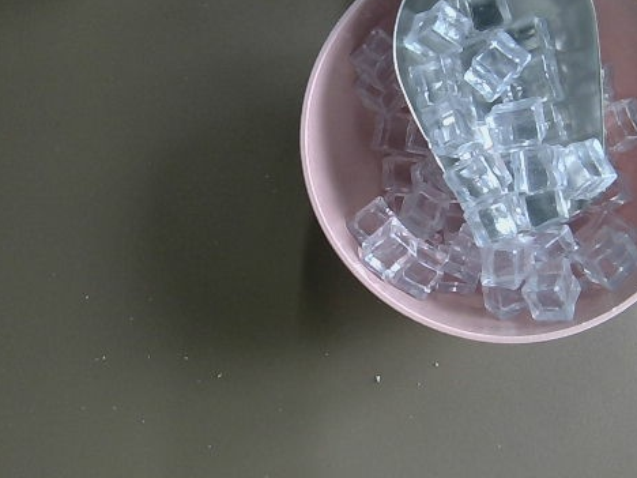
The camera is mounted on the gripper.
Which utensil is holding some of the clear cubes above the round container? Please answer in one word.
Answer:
Scoop
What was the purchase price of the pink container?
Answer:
The photo does not show what the pink container cost.
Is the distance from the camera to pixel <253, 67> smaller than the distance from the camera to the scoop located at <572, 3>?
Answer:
no
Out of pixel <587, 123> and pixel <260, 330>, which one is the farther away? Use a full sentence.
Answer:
Given pixel <587, 123> and pixel <260, 330>, the farther one from the lens is pixel <260, 330>.
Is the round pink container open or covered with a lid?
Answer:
The round pink container is open, with no lid on it.
